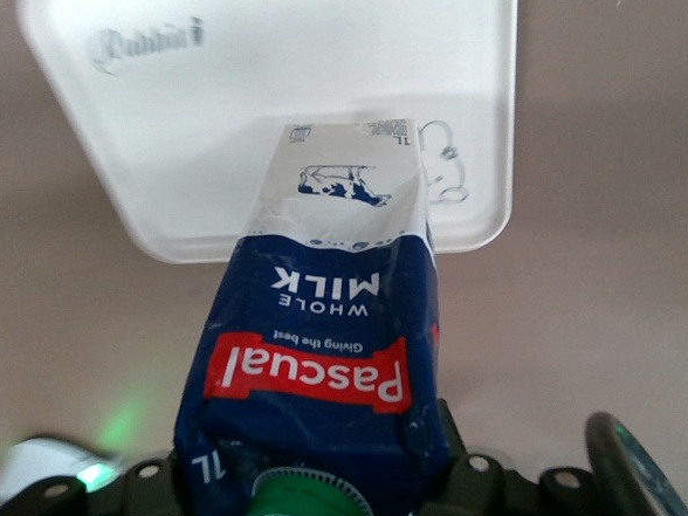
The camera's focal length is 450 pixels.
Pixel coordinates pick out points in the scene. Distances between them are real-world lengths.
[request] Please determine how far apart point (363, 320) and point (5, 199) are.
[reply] 417 mm
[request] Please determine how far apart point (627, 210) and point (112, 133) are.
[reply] 378 mm
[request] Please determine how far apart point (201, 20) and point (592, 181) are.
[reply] 277 mm
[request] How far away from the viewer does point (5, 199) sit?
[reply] 406 mm
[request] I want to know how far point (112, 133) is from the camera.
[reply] 338 mm
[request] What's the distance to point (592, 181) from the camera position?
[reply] 304 mm
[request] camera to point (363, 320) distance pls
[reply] 131 mm
